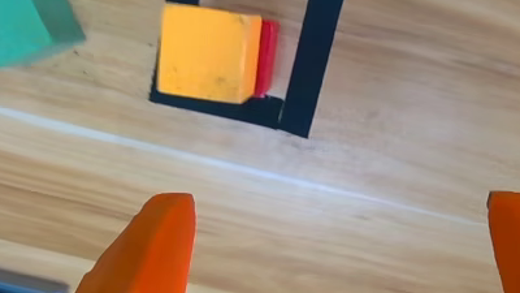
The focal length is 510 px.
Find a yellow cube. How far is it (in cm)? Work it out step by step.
Pixel: (208, 59)
Edges: (202, 98), (213, 10)
Apparent size = sqrt((213 - 202)**2 + (98 - 10)**2) = 89 px
Physical size ~ 3.9 cm
Distance = focal length * physical size / apparent size = 510 * 3.9 / 89 = 22.3 cm
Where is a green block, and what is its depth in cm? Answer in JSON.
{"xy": [17, 17], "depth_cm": 26.3}
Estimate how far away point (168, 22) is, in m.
0.227
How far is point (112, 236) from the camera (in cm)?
34.4
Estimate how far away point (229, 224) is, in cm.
34.1
